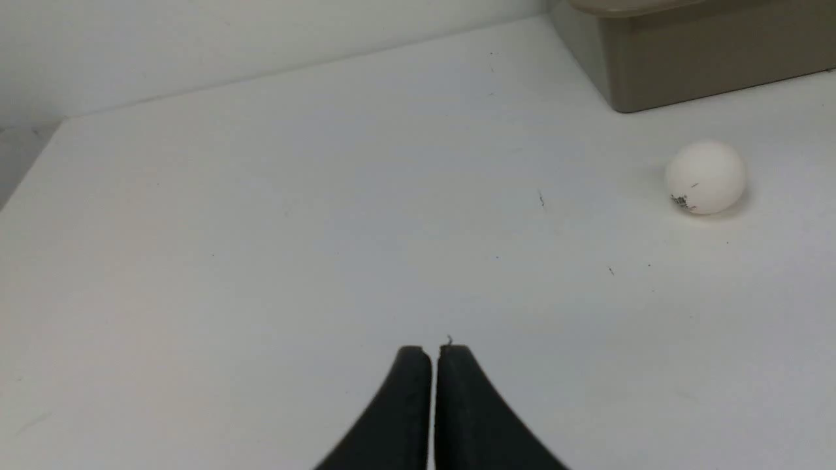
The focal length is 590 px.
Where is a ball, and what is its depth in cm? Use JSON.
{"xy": [706, 178], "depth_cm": 31.2}
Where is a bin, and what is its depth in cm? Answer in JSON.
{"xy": [706, 58], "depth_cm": 36.8}
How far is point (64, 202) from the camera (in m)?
0.440
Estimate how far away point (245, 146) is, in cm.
45.9
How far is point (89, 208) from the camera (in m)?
0.429
